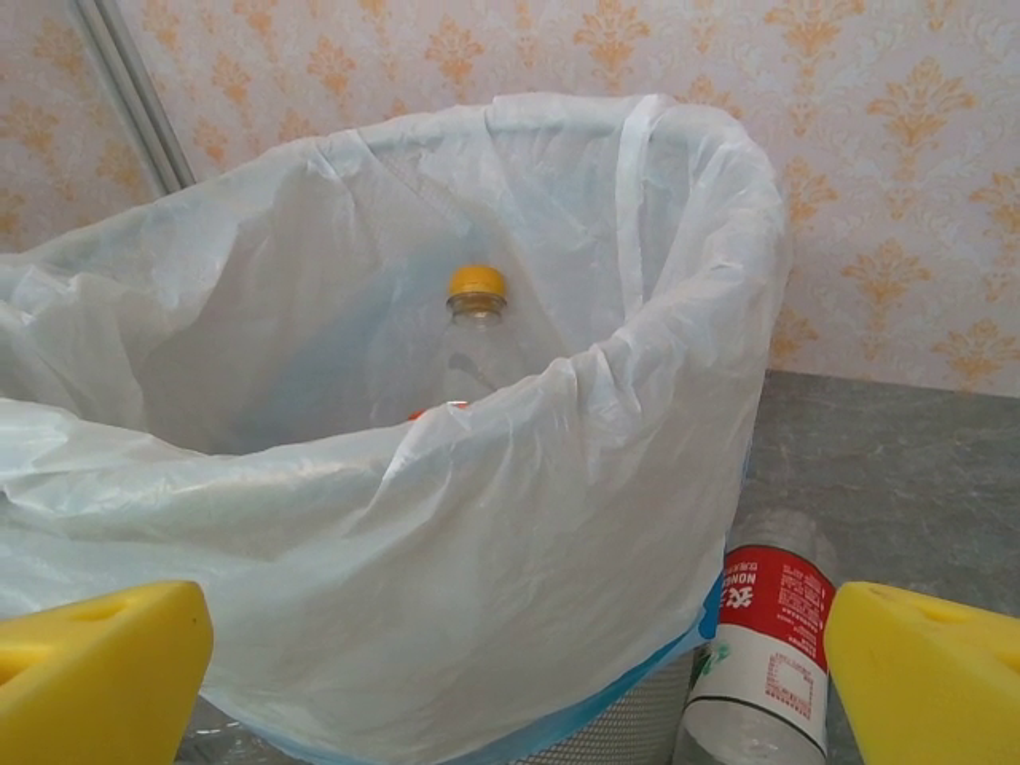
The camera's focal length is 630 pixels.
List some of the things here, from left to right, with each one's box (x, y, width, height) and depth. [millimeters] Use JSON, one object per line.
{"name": "white plastic bag", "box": [0, 94, 789, 669], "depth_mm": 281}
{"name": "clear plastic bottle", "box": [430, 265, 96, 140], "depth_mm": 344}
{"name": "clear plastic bottle", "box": [673, 510, 164, 255], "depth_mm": 275}

